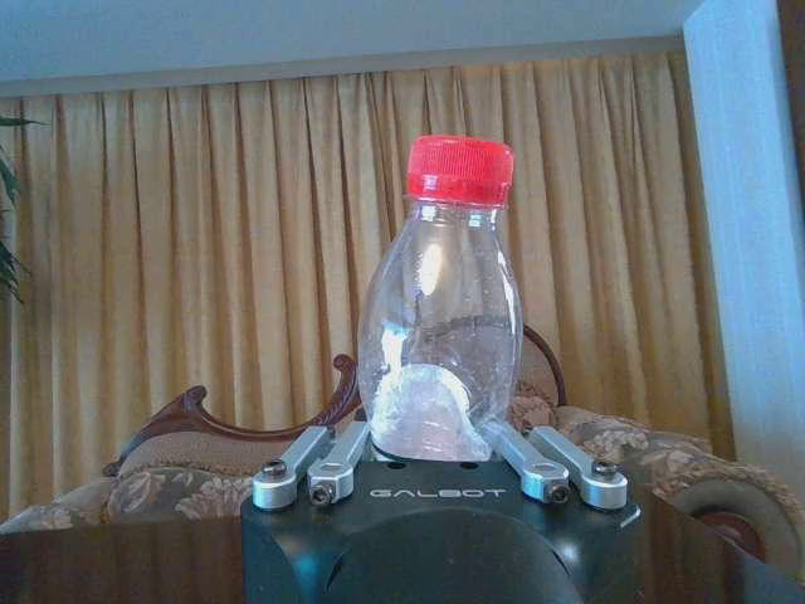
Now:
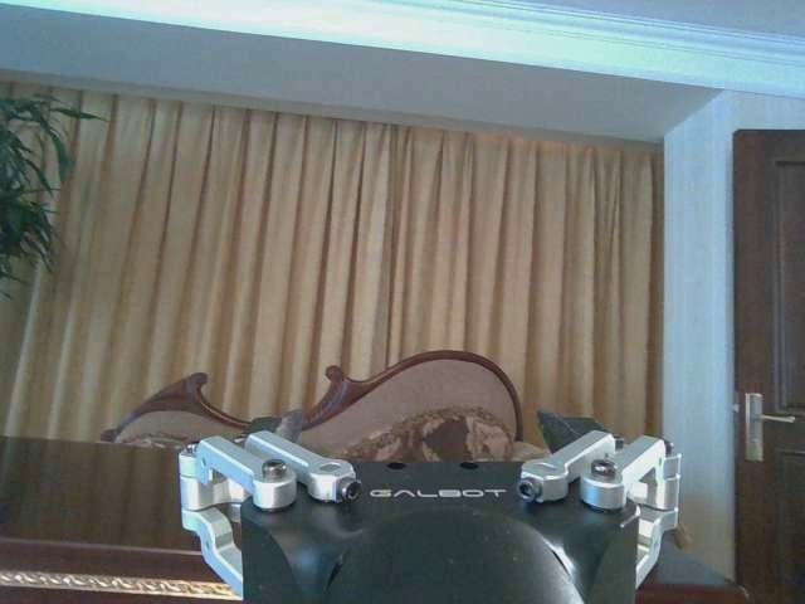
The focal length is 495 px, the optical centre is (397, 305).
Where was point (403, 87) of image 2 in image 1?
[367, 22]
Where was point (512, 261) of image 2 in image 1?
[525, 203]
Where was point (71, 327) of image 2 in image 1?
[60, 357]
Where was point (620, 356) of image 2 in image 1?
[662, 290]
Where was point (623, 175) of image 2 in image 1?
[637, 84]
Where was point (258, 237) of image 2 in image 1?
[240, 225]
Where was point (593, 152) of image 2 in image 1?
[599, 63]
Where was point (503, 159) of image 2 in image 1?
[497, 89]
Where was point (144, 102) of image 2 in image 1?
[89, 97]
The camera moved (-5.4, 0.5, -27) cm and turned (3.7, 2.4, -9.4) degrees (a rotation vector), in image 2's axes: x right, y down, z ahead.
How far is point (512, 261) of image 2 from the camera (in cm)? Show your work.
Match in image 1: (525, 203)
Lens distortion: small
With the camera's turn undone = (525, 203) rotated by (-3.7, -2.4, 9.4) degrees = (514, 257)
Disparity in y = 257 - 261 = -4 px, too small to triangulate
Depth by eye: about 275.1 cm
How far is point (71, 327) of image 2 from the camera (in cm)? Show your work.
Match in image 1: (60, 357)
Lens distortion: small
With the camera's turn undone = (60, 357) rotated by (-3.7, -2.4, 9.4) degrees = (20, 332)
Disparity in x = 20 - 71 = -51 px
Pixels from centre = 20 - 397 = -377 px
Depth = (focal length * move right - pixels from centre * move ahead) / disparity = (495 * (-5.4) - (-377) * (-27)) / (-51) = (-2673 - 10179) / (-51) = -12852 / (-51) = 252.0 cm
